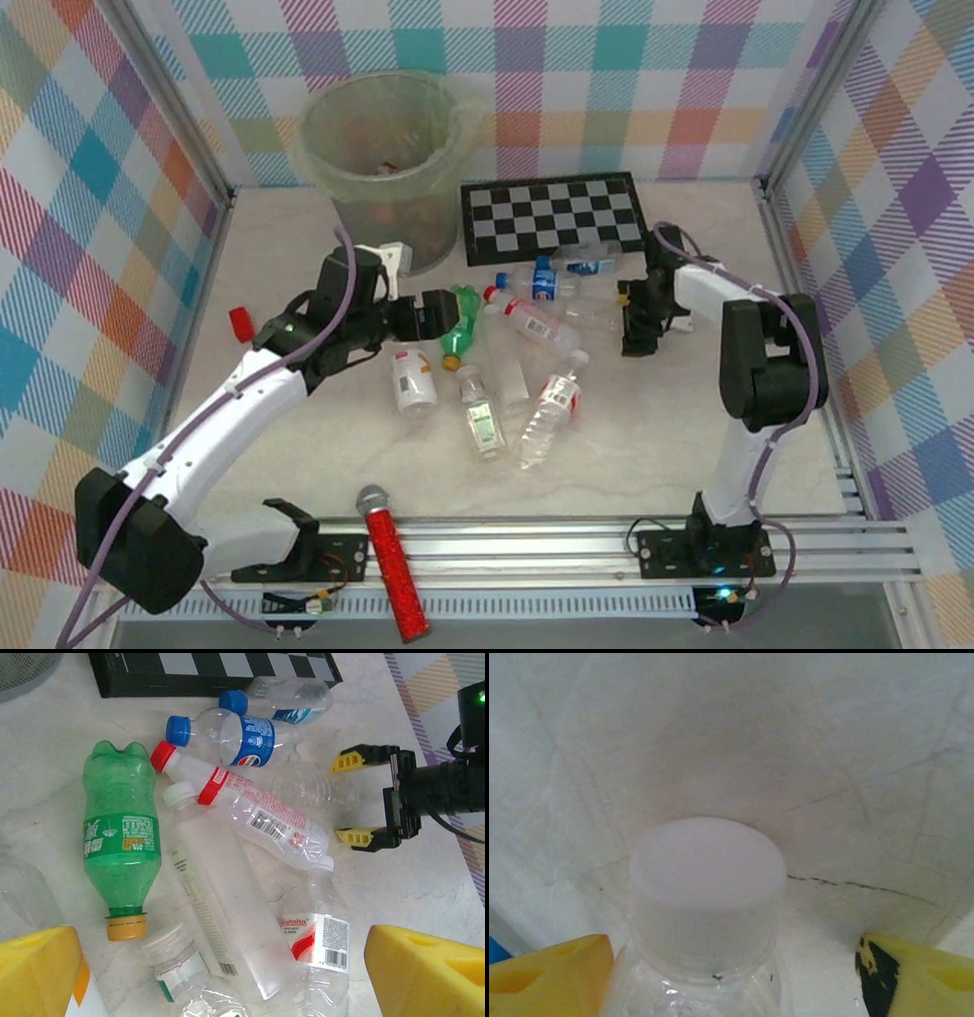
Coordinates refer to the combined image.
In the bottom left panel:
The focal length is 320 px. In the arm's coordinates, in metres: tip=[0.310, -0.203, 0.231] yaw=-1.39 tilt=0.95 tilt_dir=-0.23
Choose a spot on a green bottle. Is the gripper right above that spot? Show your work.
Green bottle: at (123, 842)
Where the gripper would land: (96, 949)
Gap right in the image: about -0.002 m
Gap up in the image: about 0.075 m
Image right, in the arm's axes = (cos(yaw), sin(yaw)) = (cos(-1.39), sin(-1.39)) = (0.180, -0.984)
Image up, in the arm's axes = (-sin(yaw), cos(yaw)) = (0.984, 0.180)
Move = gap right * image right + gap up * image up = -0.002 * (0.180, -0.984) + 0.075 * (0.984, 0.180) = (0.073, 0.015) m
Goal = tip + move = (0.310, -0.203) + (0.073, 0.015) = (0.383, -0.188) m
Length of the move = sqrt(0.073^2 + 0.015^2) = 0.075 m
Lined up (within 0.02 m)? 0.075 >= 0.02, so no
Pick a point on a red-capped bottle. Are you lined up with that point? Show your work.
Red-capped bottle: at (245, 809)
Where the gripper would land: (96, 949)
Gap right in the image: about 0.114 m
Gap up in the image: about 0.129 m
Image right, in the arm's axes = (cos(yaw), sin(yaw)) = (cos(-1.39), sin(-1.39)) = (0.180, -0.984)
Image up, in the arm's axes = (-sin(yaw), cos(yaw)) = (0.984, 0.180)
Move = gap right * image right + gap up * image up = 0.114 * (0.180, -0.984) + 0.129 * (0.984, 0.180) = (0.147, -0.089) m
Goal = tip + move = (0.310, -0.203) + (0.147, -0.089) = (0.457, -0.292) m
Length of the move = sqrt(0.147^2 + (-0.089)^2) = 0.172 m
Lined up (within 0.02 m)? 0.172 >= 0.02, so no
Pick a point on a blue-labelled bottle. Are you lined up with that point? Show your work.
Blue-labelled bottle: at (245, 736)
Where the gripper would land: (96, 949)
Gap right in the image: about 0.110 m
Gap up in the image: about 0.209 m
Image right, in the arm's axes = (cos(yaw), sin(yaw)) = (cos(-1.39), sin(-1.39)) = (0.180, -0.984)
Image up, in the arm's axes = (-sin(yaw), cos(yaw)) = (0.984, 0.180)
Move = gap right * image right + gap up * image up = 0.110 * (0.180, -0.984) + 0.209 * (0.984, 0.180) = (0.225, -0.071) m
Goal = tip + move = (0.310, -0.203) + (0.225, -0.071) = (0.535, -0.274) m
Length of the move = sqrt(0.225^2 + (-0.071)^2) = 0.236 m
Lined up (within 0.02 m)? 0.236 >= 0.02, so no
